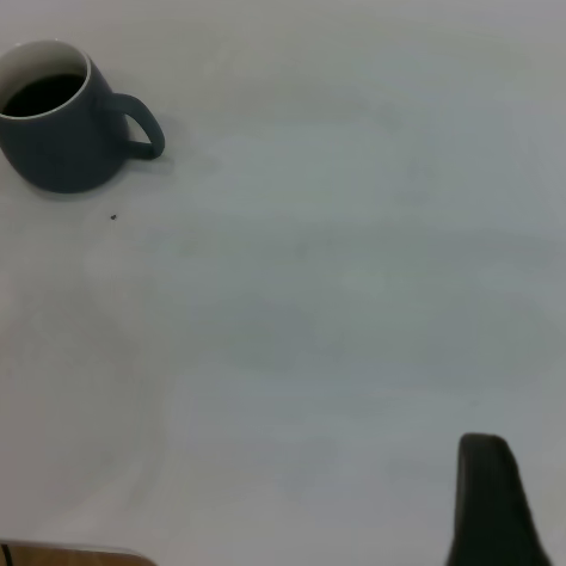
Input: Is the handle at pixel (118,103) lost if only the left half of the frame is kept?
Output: no
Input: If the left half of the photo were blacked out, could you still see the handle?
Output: no
